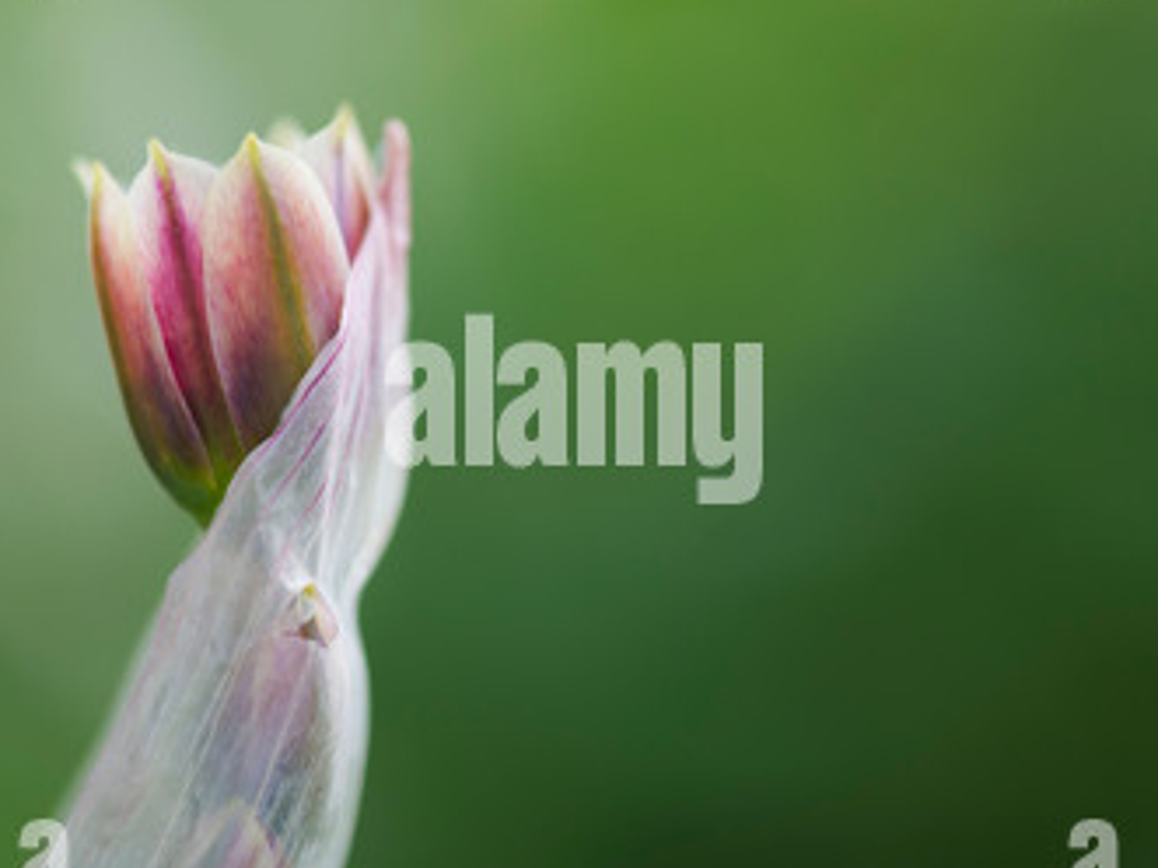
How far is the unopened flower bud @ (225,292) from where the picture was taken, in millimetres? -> Roughly 114 mm.
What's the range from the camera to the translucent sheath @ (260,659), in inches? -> I'd say 4.5 in.
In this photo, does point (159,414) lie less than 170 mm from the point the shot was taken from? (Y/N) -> Y
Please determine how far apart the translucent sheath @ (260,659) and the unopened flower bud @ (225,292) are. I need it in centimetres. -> Roughly 1.5 cm.
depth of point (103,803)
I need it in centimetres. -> 11.6 cm or so.
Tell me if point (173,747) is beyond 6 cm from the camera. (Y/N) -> Y
